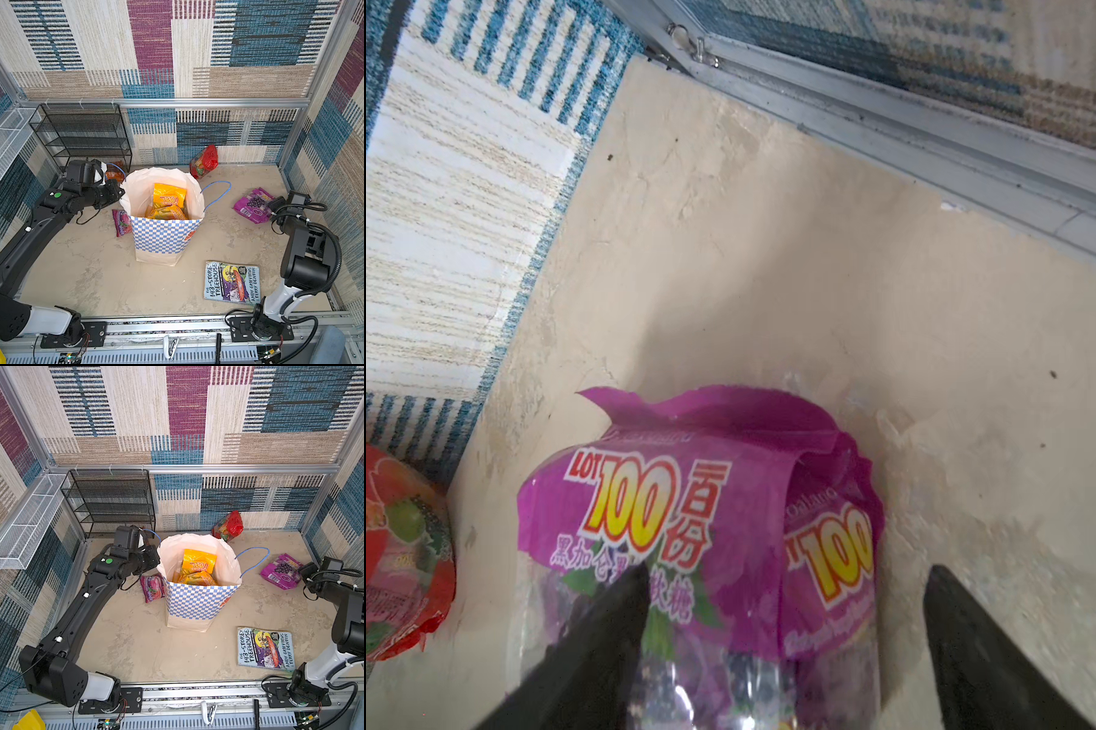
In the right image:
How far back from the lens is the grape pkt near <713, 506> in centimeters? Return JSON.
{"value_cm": 11.6}

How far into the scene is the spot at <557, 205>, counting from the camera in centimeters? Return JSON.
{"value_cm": 37.5}

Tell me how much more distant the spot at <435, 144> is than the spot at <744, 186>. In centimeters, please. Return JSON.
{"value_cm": 10.2}

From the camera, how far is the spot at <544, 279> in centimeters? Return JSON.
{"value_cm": 34.8}

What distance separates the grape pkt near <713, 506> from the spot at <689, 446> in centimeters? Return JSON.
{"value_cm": 2.2}

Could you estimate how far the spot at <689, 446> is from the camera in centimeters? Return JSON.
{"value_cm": 13.2}

